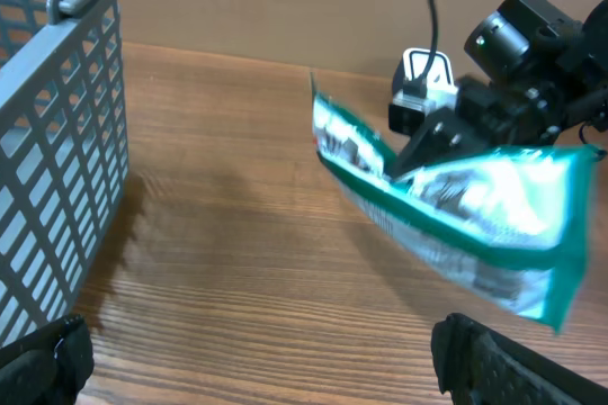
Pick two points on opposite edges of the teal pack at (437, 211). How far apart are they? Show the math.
True span ≈ 19.0 cm
Endpoints: (344, 192), (587, 242)
Apparent span = √((587 − 344)² + (242 − 192)²) = 248 px
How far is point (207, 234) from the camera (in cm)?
45.1
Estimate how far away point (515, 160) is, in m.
0.23
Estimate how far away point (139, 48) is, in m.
0.68
